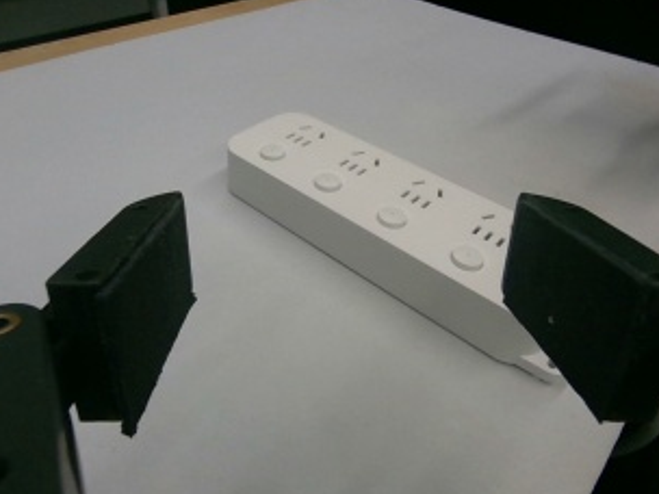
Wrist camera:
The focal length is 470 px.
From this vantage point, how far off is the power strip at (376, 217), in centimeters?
23.9
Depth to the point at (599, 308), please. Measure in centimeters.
8.5
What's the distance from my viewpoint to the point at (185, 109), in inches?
14.7
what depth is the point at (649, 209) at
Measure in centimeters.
31.5
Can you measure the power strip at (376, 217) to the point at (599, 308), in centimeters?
15.8
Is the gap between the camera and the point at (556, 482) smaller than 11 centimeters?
Nope.
